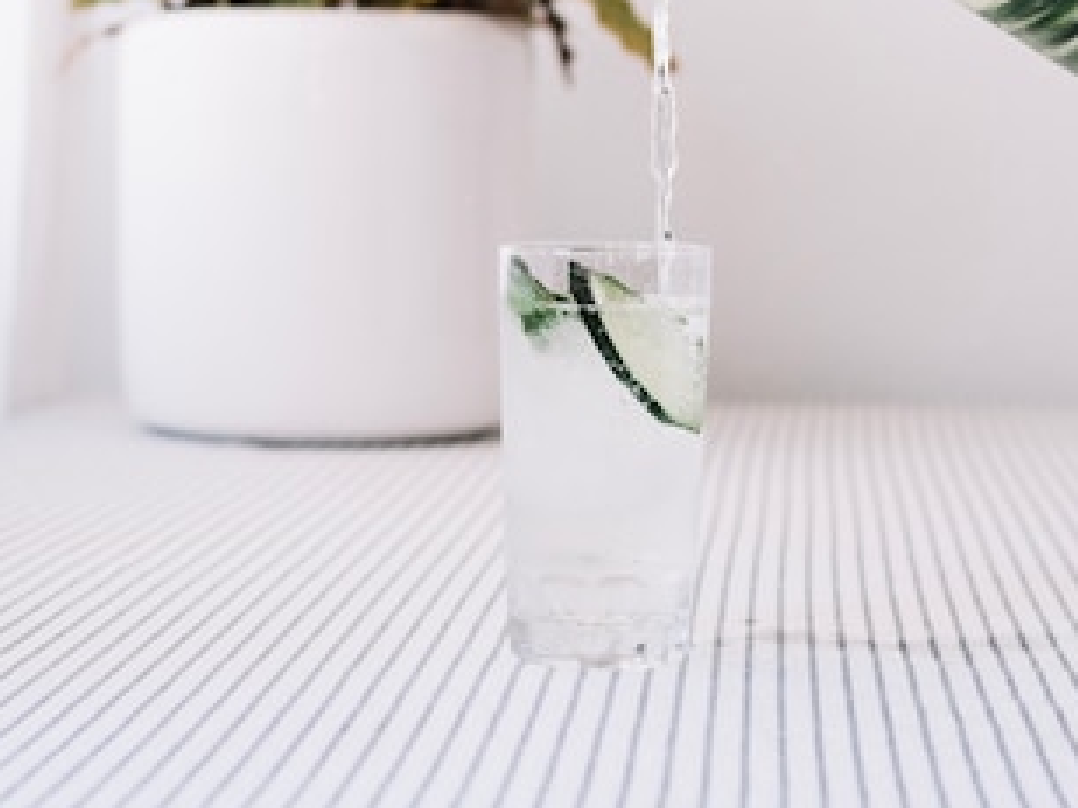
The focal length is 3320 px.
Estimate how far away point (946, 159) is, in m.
1.915
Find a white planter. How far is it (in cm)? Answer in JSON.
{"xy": [316, 218], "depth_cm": 157.5}
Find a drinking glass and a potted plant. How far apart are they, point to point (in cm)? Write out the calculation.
Drinking glass: pixel (603, 445), depth ≈ 98.4 cm
Potted plant: pixel (341, 50), depth ≈ 157.3 cm
Difference across the image ≈ 19.8 cm
Depth difference = 157.3 - 98.4 = 58.9 cm
Straight-line distance = √(difference across the image² + depth difference²) = √(19.8² + 58.9²) = 62.1 cm
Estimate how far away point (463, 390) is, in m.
1.599
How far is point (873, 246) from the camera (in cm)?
191.9
